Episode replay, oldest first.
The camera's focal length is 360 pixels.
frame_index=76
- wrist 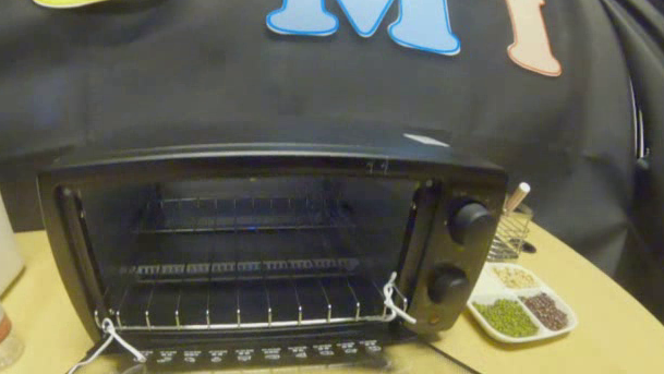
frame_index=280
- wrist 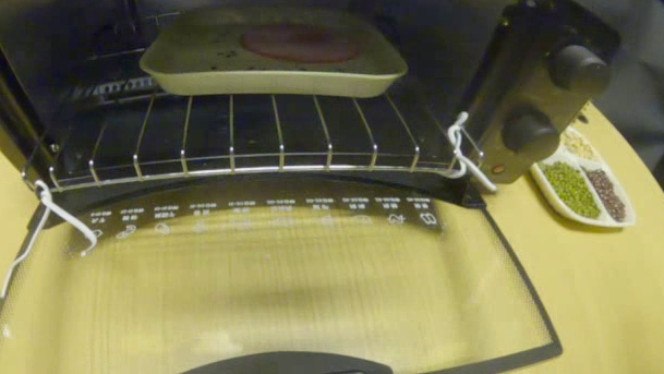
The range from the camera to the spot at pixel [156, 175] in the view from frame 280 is 18.4 cm.
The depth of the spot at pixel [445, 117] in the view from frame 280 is 20.5 cm.
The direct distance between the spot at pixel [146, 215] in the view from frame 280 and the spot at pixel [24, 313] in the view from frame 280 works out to 10.9 cm.
